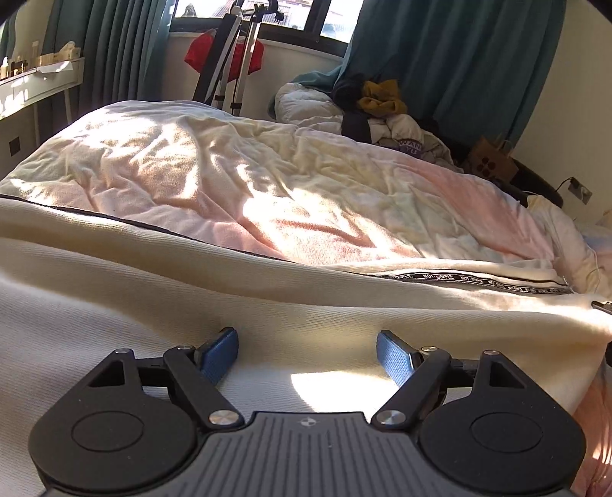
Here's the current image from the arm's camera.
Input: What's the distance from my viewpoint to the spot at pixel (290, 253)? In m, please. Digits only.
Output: 0.264
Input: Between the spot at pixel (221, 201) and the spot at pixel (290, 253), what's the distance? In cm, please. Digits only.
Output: 10.1
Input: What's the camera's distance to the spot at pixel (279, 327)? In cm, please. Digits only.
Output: 14.6
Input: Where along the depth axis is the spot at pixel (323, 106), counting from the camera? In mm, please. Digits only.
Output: 1011
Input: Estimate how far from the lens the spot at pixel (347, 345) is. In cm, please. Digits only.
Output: 14.9
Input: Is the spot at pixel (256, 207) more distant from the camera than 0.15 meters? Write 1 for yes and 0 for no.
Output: 1
